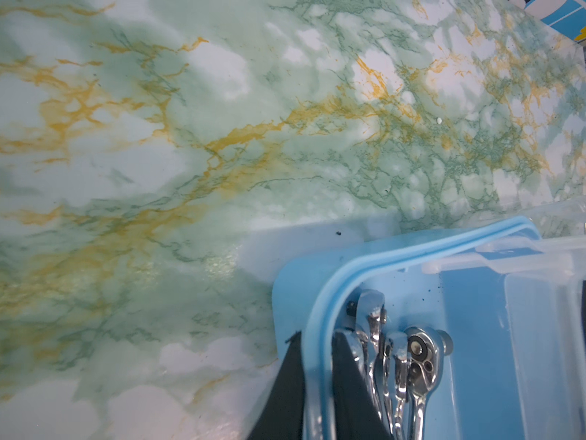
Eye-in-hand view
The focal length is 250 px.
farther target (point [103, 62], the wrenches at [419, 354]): wrenches at [419, 354]
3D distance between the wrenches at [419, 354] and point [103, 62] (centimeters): 23
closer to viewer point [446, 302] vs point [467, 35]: point [446, 302]
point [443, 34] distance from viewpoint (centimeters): 21
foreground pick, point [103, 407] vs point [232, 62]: point [103, 407]
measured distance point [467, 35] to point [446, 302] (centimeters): 25
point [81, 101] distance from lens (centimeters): 12
